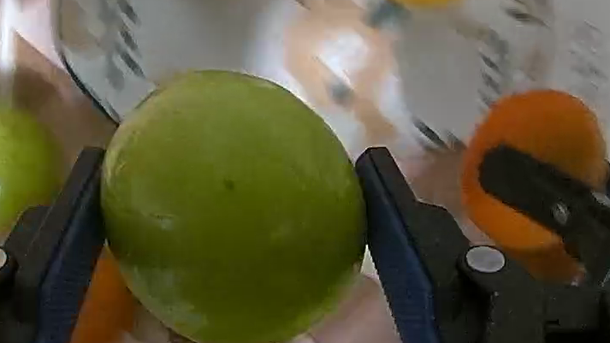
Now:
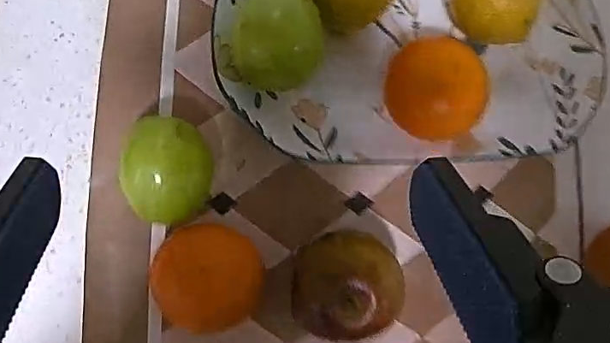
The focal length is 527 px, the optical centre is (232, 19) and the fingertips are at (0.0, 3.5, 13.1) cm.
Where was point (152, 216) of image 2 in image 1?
out of view
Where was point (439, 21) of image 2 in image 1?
out of view
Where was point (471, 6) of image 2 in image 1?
out of view
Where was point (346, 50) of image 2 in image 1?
[225, 5]
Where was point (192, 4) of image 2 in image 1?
out of view
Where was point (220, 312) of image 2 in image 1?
[93, 329]
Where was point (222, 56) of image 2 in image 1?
[68, 13]
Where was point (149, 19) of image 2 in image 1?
out of view
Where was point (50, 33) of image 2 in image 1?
out of view
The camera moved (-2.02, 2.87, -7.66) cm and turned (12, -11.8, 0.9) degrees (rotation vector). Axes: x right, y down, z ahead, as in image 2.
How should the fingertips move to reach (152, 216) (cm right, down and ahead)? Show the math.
In image 1: out of view, so can't triangulate
Estimated depth ≈ 27.4 cm
Right of the camera ≈ -4.4 cm
Down from the camera ≈ 10.9 cm
Offset = (right, down, depth) - fingertips = (-4.4, 10.9, 27.4) - (0.0, 3.5, 13.1) = (-4.4, 7.4, 14.3) cm
Would closing now pinch that exact spot? no
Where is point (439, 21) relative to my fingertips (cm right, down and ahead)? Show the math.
In image 1: out of view, so can't triangulate
Estimated depth ≈ 34.4 cm
Right of the camera ≈ 14.3 cm
Down from the camera ≈ 0.2 cm
Offset = (right, down, depth) - fingertips = (14.3, 0.2, 34.4) - (0.0, 3.5, 13.1) = (14.3, -3.3, 21.3) cm
Would closing now pinch that exact spot? no
